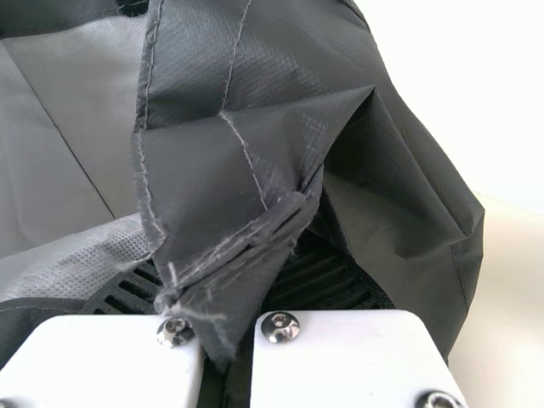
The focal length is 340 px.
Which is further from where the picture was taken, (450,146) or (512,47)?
(450,146)

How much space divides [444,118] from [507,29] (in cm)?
11.4

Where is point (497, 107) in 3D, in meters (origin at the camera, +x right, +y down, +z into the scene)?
(0.208, -0.089, 0.306)

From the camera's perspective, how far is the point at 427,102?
0.360 metres

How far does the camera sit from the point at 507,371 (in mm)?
292

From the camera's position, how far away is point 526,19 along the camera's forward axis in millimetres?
241

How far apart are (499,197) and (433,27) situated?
212mm

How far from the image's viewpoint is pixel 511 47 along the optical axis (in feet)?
0.856

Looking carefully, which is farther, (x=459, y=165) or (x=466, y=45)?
(x=459, y=165)

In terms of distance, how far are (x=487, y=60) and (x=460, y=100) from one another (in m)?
0.051

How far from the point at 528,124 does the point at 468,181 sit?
115 mm

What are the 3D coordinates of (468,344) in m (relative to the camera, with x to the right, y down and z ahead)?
(0.187, 0.134, 0.315)

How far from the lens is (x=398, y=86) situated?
372mm

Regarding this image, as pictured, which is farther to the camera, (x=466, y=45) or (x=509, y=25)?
(x=466, y=45)

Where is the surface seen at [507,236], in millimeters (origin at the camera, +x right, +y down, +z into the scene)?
(257, 36, 361)

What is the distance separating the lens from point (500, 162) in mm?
349

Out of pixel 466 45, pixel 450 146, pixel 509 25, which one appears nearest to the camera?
pixel 509 25

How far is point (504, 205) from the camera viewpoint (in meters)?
0.383

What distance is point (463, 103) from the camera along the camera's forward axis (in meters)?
0.329

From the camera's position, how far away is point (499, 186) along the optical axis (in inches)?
14.70

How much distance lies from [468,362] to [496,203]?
18.7 centimetres

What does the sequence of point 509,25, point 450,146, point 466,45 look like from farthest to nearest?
point 450,146
point 466,45
point 509,25

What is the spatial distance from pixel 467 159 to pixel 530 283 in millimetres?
143
